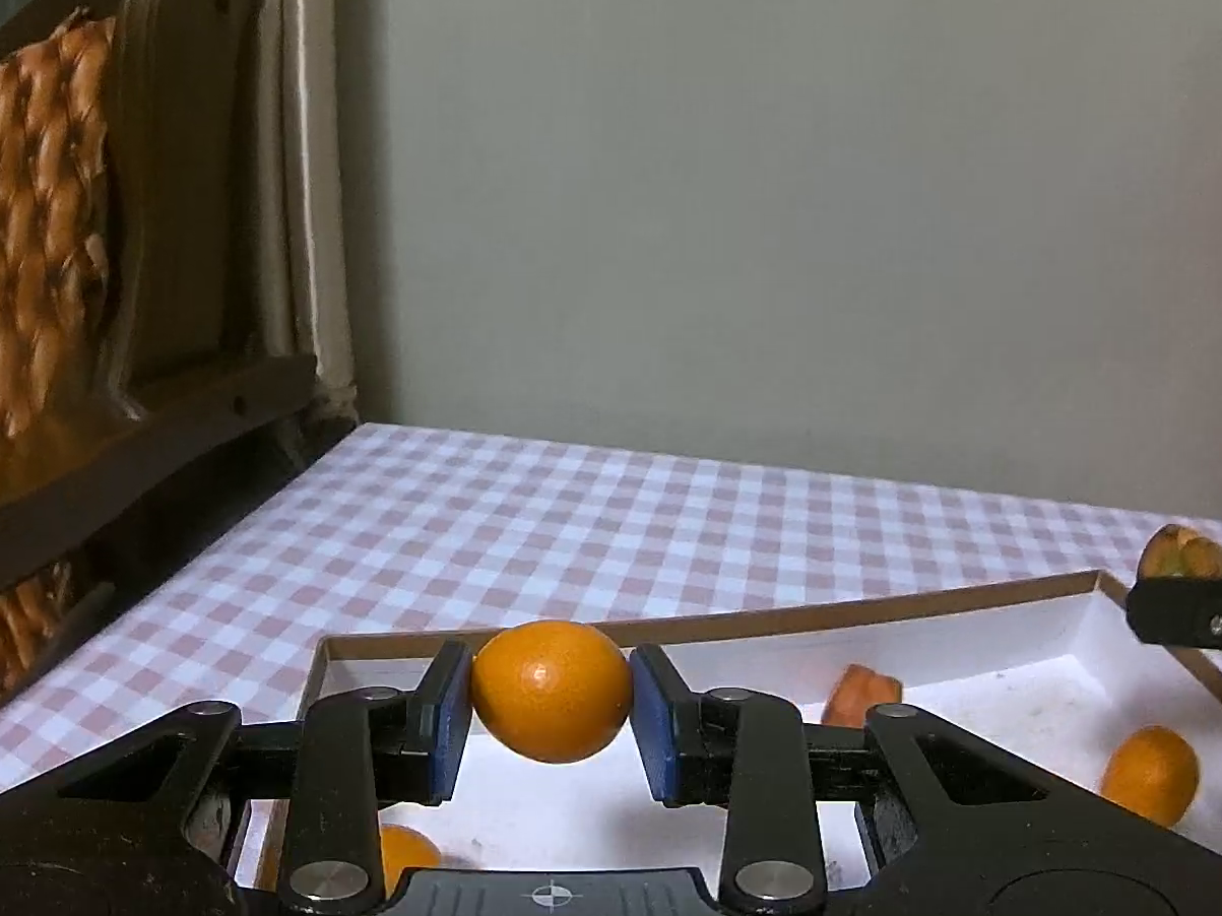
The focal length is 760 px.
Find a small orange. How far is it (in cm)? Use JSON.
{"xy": [550, 681], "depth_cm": 13.8}
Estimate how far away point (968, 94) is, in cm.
40.3
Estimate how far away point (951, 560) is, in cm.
37.9
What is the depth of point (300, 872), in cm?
6.2
